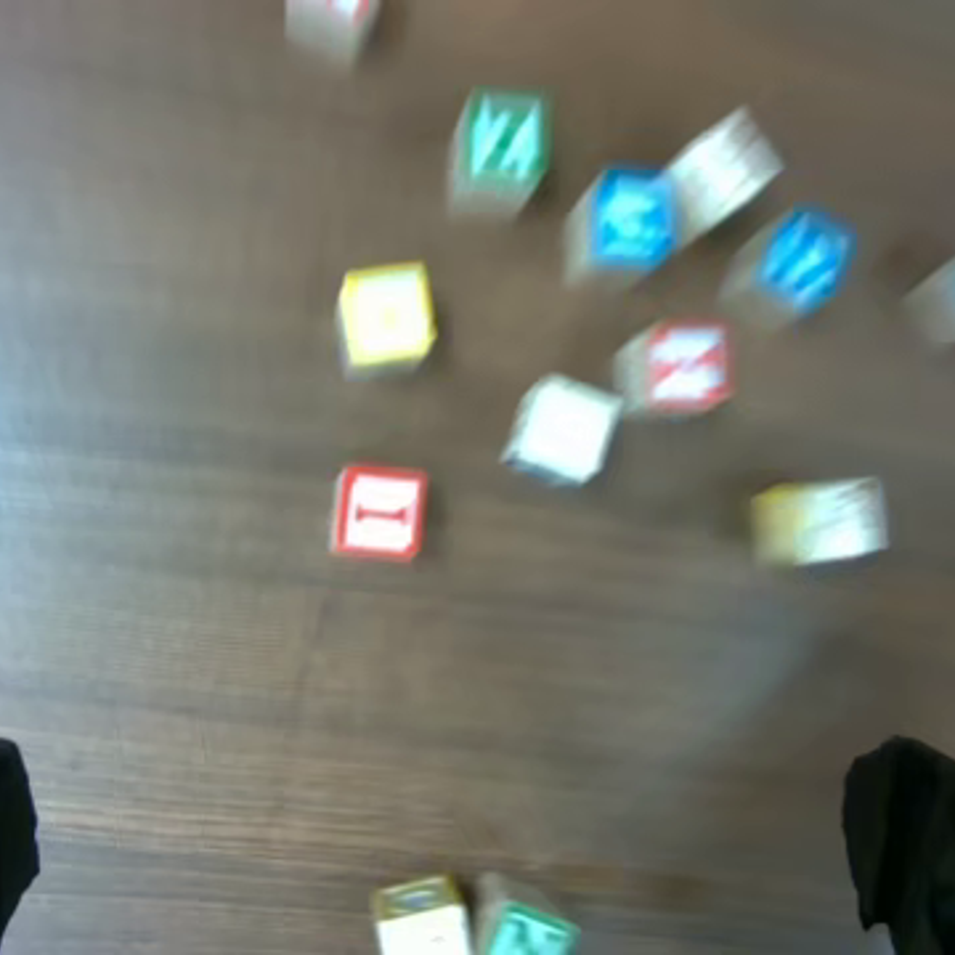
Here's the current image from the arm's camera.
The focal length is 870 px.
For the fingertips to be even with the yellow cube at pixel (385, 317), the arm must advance 23.3 cm.
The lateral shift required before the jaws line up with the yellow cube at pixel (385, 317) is 2.5 cm left.
